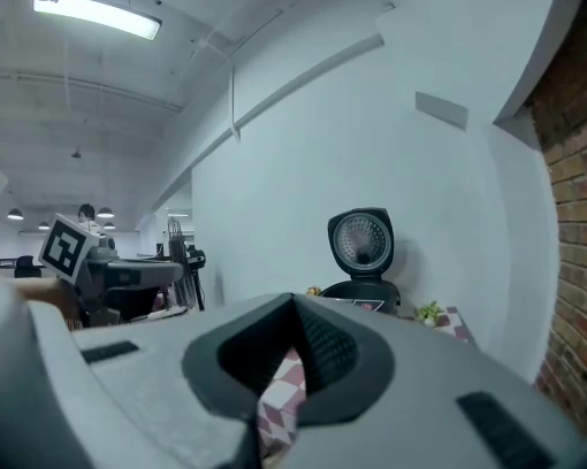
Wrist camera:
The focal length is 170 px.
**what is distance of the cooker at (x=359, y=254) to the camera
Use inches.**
26.8

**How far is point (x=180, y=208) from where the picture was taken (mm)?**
3416

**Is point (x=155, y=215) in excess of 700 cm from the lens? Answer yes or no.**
No

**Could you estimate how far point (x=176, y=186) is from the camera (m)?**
2.380

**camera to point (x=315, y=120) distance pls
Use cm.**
85.0

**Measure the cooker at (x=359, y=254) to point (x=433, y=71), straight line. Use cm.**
91.7

